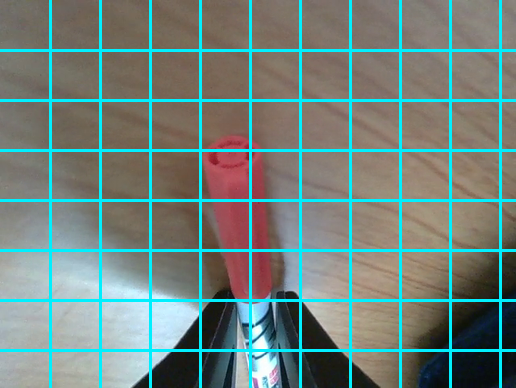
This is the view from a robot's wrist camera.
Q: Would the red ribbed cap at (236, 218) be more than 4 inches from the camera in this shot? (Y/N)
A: N
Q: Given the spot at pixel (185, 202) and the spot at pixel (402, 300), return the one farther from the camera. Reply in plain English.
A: The spot at pixel (402, 300).
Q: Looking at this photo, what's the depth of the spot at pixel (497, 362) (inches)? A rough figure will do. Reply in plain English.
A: It's roughly 5 inches from the lens.
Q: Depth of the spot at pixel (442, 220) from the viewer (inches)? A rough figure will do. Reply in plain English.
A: Somewhere near 4 inches.
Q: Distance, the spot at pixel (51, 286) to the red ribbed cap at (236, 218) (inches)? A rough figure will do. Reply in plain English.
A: Looks like 2 inches.
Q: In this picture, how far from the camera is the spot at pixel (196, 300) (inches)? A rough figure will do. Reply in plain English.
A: Roughly 4 inches.
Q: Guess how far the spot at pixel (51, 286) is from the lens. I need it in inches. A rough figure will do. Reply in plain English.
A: Approximately 3 inches.
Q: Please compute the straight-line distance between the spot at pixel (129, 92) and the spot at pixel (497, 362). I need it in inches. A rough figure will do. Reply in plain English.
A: It comes to 6 inches.
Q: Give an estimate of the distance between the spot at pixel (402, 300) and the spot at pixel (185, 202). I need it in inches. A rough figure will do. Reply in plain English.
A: My estimate is 3 inches.
